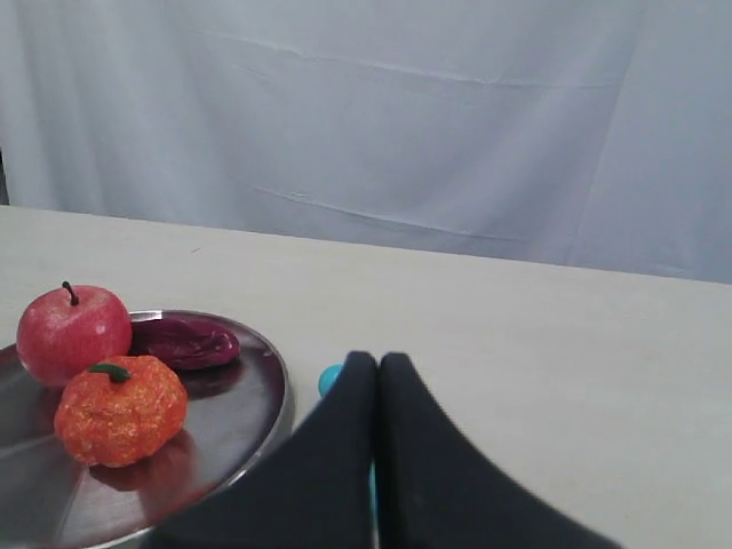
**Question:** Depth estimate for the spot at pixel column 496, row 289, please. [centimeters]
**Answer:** Approx. 61.7cm

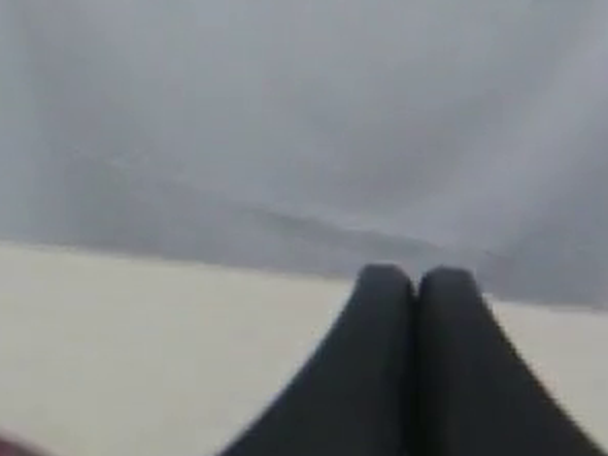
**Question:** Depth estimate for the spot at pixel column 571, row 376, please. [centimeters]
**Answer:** Approx. 63.5cm

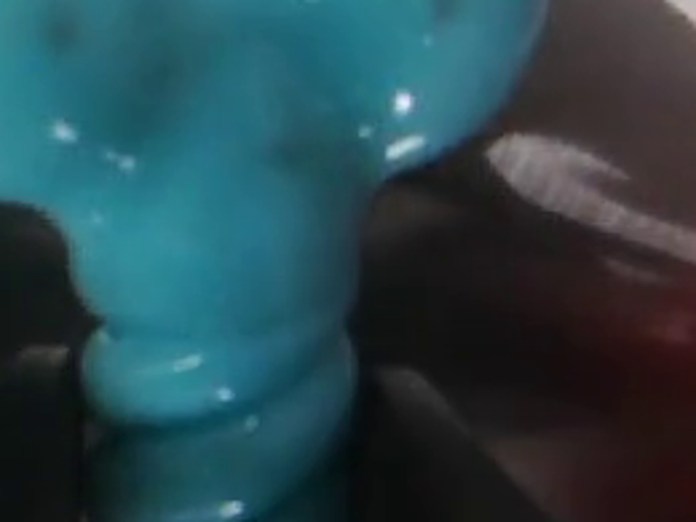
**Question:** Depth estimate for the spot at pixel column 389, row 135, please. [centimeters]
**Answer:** Approx. 10.6cm

